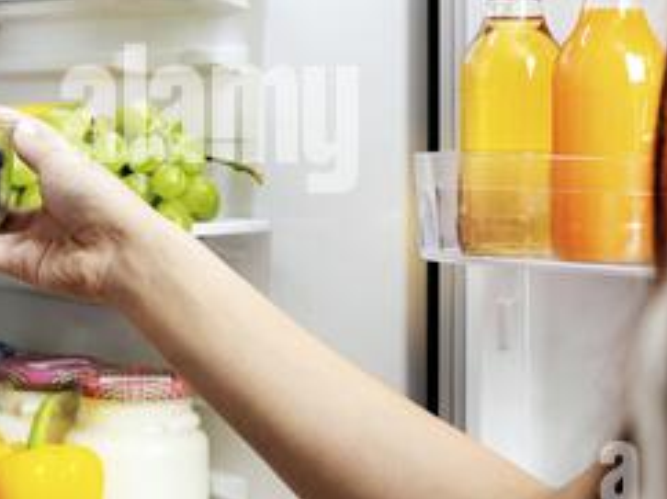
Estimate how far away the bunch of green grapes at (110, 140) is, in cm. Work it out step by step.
Edges: (9, 168), (220, 191)
True span ≈ 19.1 cm
Apparent span = √((220 − 9)² + (191 − 168)²) = 212 px
Focal length ≈ 1620 px
Distance = focal length × true span / apparent span = 1620 × 19.1 / 212 = 146.0 cm
